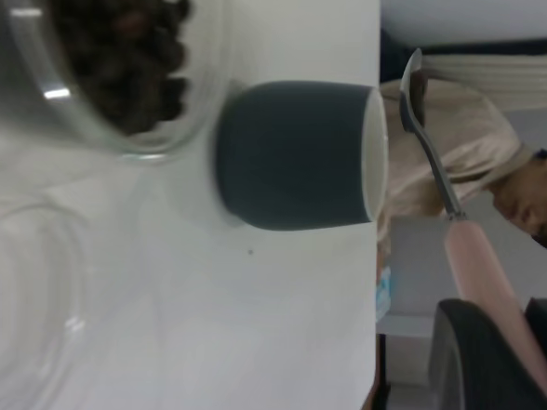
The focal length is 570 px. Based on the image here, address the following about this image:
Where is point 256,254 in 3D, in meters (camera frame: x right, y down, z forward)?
(-0.012, 0.035, 0.396)

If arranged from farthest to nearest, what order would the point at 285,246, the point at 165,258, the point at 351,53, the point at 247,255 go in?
1. the point at 351,53
2. the point at 285,246
3. the point at 247,255
4. the point at 165,258

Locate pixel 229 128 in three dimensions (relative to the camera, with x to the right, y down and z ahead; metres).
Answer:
(-0.026, -0.045, 0.332)

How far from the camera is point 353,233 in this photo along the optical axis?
2.325 ft

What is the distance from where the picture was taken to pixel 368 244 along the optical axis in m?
0.807

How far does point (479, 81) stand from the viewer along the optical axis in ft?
4.098

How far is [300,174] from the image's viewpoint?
0.312 meters

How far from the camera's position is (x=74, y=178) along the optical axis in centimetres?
22.2

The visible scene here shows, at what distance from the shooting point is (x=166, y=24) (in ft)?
0.500

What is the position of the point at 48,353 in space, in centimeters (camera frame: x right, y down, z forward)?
(-8.2, 5.5, 21.0)

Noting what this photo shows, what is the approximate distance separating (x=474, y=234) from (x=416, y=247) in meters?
1.516

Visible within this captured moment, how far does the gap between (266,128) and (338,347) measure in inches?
15.10

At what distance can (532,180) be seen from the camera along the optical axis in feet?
3.961

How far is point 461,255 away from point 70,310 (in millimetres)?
151

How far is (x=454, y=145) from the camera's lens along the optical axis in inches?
43.87

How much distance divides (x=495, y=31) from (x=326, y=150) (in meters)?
0.970

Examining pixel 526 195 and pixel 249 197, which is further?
pixel 526 195

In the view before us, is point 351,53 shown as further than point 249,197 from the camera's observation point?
Yes

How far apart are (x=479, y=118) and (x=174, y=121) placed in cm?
109.7

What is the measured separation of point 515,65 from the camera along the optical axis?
1207 millimetres

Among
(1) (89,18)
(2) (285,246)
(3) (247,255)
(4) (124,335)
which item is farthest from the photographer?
(2) (285,246)

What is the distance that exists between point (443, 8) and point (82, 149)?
3.041 feet
